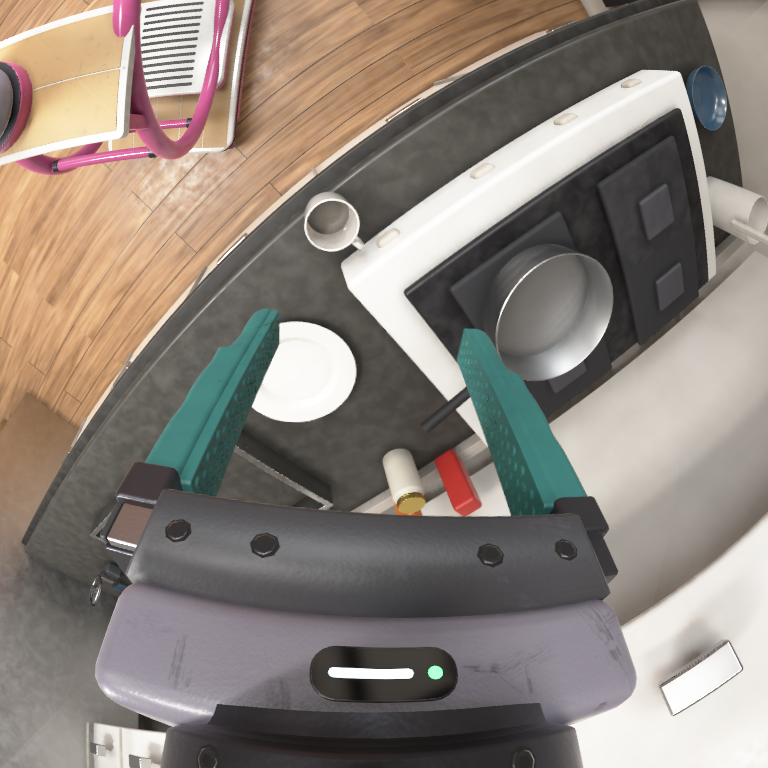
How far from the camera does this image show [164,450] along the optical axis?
0.263 feet

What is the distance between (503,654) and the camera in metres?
0.04

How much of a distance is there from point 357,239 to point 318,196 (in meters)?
0.11

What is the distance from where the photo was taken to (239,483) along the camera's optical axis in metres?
1.06

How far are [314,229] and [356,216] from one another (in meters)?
0.13

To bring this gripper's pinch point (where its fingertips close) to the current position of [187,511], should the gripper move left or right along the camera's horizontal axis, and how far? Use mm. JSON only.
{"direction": "left", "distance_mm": 28}

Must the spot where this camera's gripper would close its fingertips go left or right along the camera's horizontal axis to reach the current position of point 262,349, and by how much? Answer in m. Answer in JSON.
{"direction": "left", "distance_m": 0.039}

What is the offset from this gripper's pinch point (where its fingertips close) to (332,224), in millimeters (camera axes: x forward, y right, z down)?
(515, -93, -284)

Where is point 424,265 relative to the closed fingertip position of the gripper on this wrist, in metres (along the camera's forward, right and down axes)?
(0.476, 0.077, -0.186)

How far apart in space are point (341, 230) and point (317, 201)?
113 millimetres

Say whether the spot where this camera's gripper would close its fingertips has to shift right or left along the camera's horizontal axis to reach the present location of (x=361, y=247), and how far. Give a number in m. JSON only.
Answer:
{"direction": "left", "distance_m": 0.034}

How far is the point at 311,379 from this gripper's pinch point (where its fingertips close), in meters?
0.74

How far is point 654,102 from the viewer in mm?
488

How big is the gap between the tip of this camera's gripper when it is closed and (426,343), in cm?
58.7

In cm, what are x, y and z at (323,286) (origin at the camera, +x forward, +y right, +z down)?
(76.3, -12.5, -20.1)

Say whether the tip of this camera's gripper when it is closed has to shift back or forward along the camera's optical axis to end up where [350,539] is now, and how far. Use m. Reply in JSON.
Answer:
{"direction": "back", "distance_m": 0.109}

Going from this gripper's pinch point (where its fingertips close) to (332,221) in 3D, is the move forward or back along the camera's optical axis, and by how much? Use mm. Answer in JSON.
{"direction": "forward", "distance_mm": 512}

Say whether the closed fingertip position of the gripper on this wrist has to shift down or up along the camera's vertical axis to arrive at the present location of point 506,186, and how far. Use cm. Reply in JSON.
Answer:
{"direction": "up", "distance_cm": 32.1}

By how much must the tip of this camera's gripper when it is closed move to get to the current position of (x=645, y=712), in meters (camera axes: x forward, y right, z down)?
(0.110, 0.347, 0.450)

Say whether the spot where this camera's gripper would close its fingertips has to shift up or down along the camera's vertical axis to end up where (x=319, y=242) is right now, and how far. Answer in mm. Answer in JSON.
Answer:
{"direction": "up", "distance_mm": 227}
